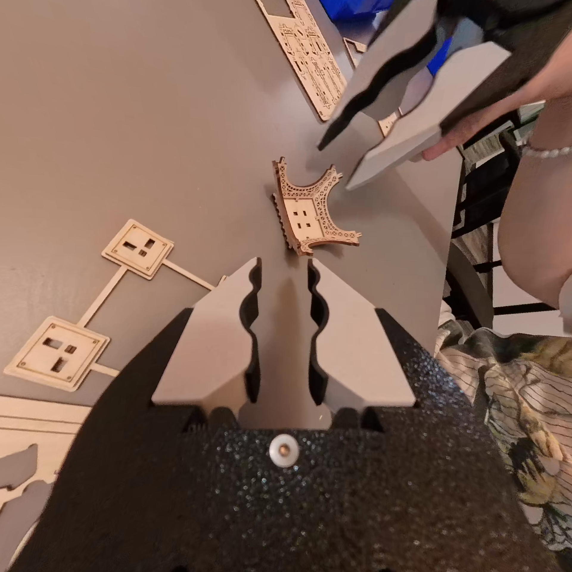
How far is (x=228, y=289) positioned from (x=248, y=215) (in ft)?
0.298

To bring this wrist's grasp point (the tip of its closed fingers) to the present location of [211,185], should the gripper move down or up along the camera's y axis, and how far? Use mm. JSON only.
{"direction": "up", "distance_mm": 55}

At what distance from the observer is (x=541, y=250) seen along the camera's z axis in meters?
0.267

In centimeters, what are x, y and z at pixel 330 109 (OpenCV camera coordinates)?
(5.0, -19.5, 26.6)

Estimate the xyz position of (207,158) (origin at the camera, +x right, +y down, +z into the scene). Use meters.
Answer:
(-0.055, -0.089, 0.168)

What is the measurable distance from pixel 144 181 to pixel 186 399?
0.133 metres

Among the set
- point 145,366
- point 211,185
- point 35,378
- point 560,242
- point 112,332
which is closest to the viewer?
point 145,366

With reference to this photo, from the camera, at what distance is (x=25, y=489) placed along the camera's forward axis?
9.3cm

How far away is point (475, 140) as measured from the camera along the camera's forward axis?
1.192m

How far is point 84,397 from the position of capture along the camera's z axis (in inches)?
4.25

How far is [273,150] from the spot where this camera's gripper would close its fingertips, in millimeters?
116

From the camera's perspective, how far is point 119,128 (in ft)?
0.456

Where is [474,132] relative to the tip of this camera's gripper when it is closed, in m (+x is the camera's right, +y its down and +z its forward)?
(0.132, -0.093, 0.015)

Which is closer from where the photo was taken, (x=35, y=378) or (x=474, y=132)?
(x=35, y=378)

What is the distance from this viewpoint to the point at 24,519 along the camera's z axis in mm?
91

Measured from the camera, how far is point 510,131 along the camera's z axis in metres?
2.152

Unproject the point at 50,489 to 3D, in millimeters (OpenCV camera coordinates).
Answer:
(-94, 81, 96)

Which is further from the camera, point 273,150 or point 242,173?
point 273,150

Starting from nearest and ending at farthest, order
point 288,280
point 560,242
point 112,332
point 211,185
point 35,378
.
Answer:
point 35,378, point 112,332, point 211,185, point 288,280, point 560,242

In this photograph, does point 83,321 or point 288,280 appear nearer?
point 83,321

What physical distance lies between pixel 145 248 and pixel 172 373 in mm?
87

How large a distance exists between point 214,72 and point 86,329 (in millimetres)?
205

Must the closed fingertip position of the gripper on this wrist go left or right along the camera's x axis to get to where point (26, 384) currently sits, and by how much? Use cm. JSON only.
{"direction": "left", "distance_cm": 10.7}

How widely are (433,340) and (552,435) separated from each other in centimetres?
12.8

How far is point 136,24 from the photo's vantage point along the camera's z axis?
157mm

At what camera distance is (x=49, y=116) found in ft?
0.397
